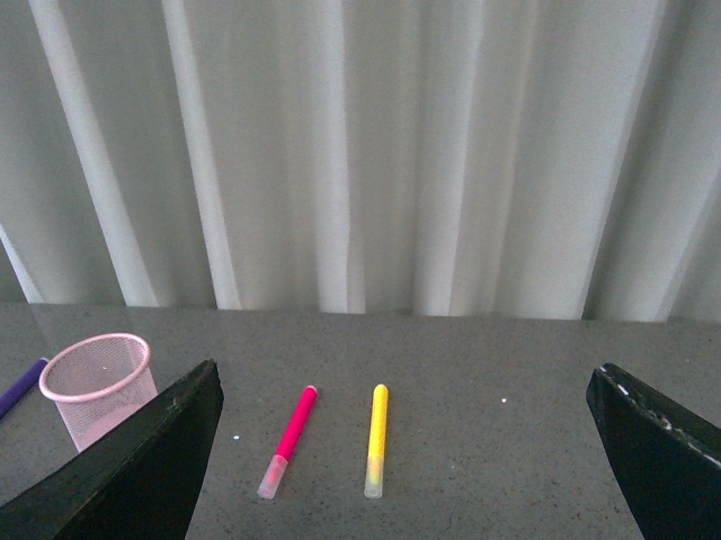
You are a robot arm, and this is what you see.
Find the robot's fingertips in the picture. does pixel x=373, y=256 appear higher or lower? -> higher
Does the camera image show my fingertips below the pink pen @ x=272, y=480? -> no
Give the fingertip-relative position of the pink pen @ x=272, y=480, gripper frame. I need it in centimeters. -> 8.9 centimetres to the left, 29.2 centimetres down, 17.9 centimetres forward
